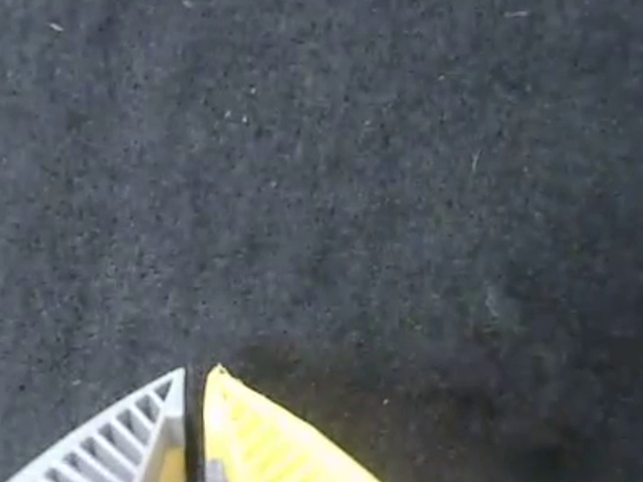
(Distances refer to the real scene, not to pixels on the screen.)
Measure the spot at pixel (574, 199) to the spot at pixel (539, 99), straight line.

Just about 0.020 metres.

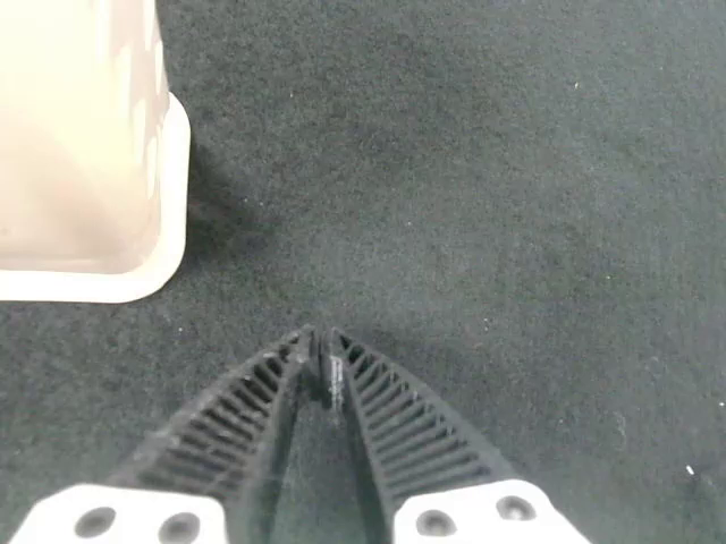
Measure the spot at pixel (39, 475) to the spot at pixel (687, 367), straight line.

Just about 0.232 metres.

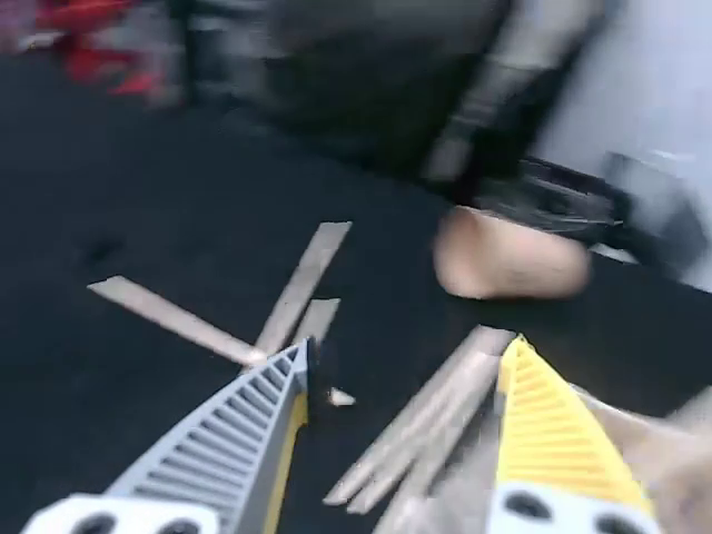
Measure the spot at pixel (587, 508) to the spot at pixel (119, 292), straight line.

Just about 0.333 metres.

